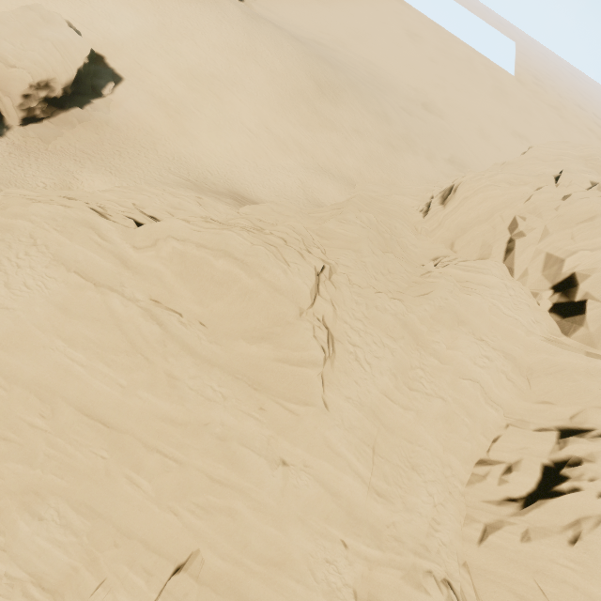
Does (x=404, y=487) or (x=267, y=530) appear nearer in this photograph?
(x=267, y=530)

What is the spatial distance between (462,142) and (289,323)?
82372 mm

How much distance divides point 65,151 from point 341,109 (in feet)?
122

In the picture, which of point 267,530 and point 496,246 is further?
point 496,246

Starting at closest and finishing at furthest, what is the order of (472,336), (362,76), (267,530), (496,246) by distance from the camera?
(267,530) < (472,336) < (496,246) < (362,76)

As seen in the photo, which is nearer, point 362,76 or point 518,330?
point 518,330

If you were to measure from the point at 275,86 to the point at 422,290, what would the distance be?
37.9 m

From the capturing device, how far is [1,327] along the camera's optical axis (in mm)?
11672

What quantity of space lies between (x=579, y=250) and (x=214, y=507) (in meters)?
20.5

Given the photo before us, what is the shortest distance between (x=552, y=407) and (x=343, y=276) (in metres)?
12.3

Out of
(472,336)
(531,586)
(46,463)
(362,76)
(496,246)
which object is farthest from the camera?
(362,76)

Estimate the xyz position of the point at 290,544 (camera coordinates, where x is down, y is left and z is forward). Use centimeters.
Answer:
(820, 33, 1011)

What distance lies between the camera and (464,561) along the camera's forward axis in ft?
39.7

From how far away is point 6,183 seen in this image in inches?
920

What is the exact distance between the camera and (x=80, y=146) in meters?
28.3

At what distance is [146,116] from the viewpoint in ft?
104

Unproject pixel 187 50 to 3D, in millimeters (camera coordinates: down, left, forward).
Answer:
(-29721, 13439, 35688)

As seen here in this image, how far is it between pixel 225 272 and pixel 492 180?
794 inches

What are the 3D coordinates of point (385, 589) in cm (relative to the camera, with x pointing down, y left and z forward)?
(1004, -296, 1045)

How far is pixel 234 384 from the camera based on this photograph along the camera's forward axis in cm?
1206

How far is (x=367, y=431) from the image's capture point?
11875 mm

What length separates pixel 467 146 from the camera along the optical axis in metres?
72.4

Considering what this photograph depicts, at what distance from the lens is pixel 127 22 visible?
34062 mm
